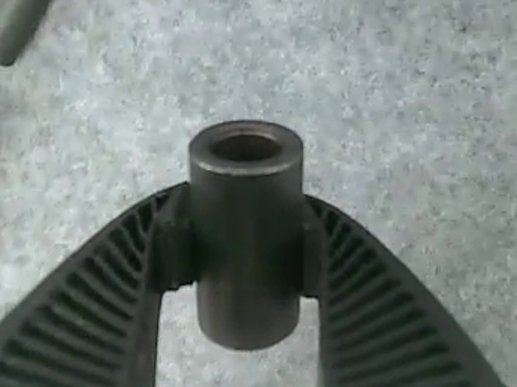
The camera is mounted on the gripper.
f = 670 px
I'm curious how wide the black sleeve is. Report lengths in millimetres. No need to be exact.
19
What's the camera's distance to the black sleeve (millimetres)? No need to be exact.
112
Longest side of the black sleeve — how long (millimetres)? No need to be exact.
43
